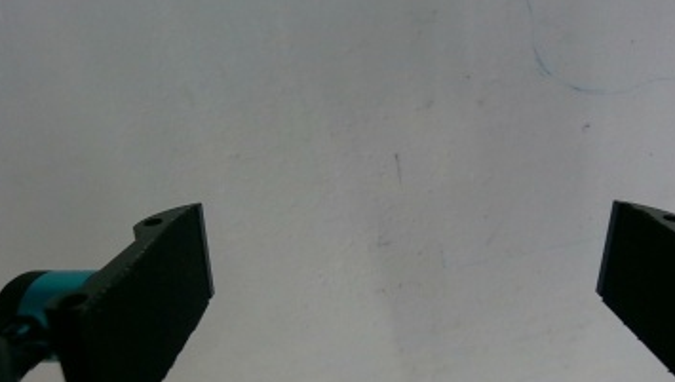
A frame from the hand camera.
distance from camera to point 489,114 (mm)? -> 175 millimeters
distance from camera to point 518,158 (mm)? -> 182 millimeters
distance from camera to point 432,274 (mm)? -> 206 millimeters
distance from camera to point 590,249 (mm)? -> 199 millimeters
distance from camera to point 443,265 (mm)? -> 204 millimeters
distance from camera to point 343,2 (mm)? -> 161 millimeters
